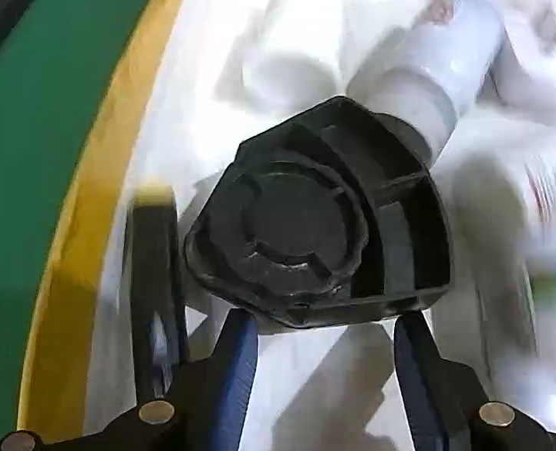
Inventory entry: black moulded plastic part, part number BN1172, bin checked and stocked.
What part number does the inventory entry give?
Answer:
BN1172
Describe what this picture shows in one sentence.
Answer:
A black moulded plastic part with a round section sits above two dark gripper fingers, with blurry white cylindrical items and a white surface behind it and a yellow and green edge on the left.
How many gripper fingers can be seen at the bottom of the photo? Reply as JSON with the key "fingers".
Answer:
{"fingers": 2}
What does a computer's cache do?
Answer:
It keeps frequently used data close at hand so that it can be accessed faster.
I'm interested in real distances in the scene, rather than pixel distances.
Between the spot at pixel column 207, row 78 and the spot at pixel column 485, row 430, what's the distance? Don't use digits.
Answer:
Fourteen centimetres
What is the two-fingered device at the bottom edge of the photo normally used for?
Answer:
Gripping and picking up objects
